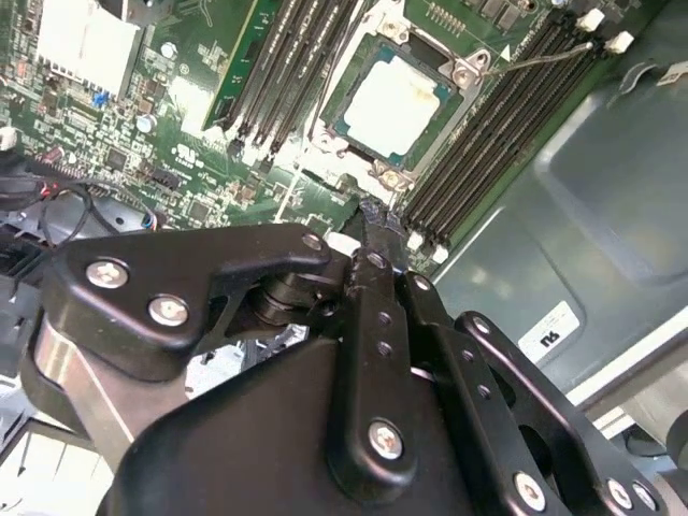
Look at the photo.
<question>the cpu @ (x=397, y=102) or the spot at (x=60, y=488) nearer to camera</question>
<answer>It looks like the cpu @ (x=397, y=102) is nearer.</answer>
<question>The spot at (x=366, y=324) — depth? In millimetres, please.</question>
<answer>Maybe 87 millimetres.</answer>
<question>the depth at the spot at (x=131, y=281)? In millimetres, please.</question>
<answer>Around 70 millimetres.</answer>
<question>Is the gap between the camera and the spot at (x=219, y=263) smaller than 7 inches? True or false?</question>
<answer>True</answer>
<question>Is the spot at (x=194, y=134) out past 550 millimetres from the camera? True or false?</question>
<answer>False</answer>
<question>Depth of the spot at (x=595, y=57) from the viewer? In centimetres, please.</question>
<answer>The camera is 22.1 centimetres from the spot at (x=595, y=57).</answer>
